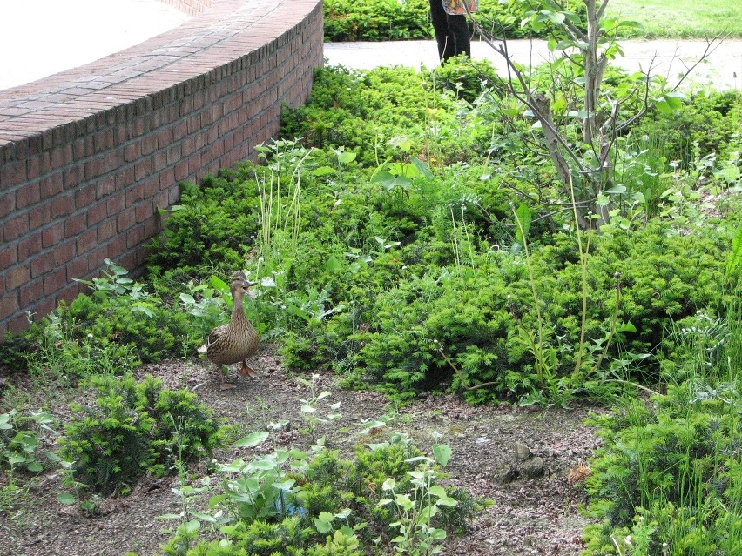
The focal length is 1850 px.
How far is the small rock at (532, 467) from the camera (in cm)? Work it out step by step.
Edges: (520, 468), (544, 468)
Actual size ~ 8.4 cm
Size in the image = 544 - 520 = 24 px
Depth = focal length * actual size / size in the image = 1850 * 8.4 / 24 = 647.5 cm
